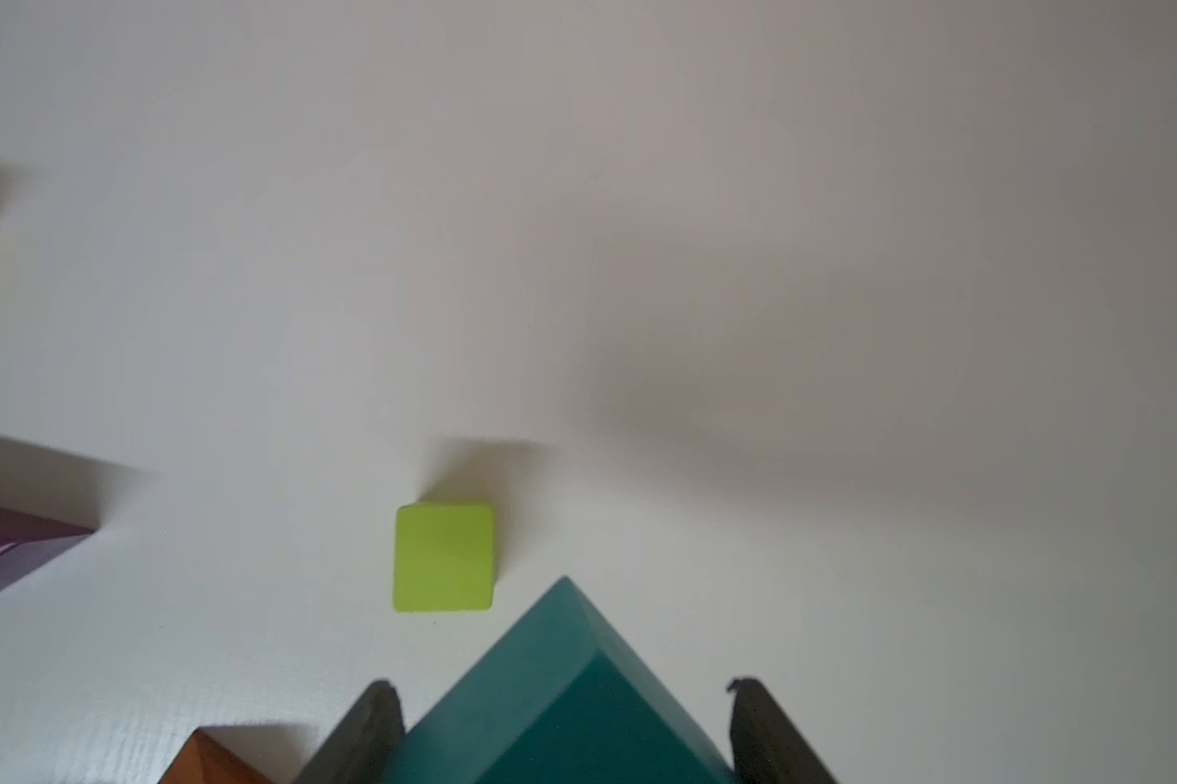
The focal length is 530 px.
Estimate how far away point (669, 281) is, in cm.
21.8
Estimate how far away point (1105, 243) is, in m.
0.246
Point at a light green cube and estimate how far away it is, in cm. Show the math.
Pixel: (444, 535)
Edge pixels: (395, 557), (494, 557)
Size in pixels = 494 - 395 = 99 px
Real size: about 3.1 cm
Distance = focal length * real size / size in pixels = 530 * 3.1 / 99 = 16.6 cm
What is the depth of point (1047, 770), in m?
0.214
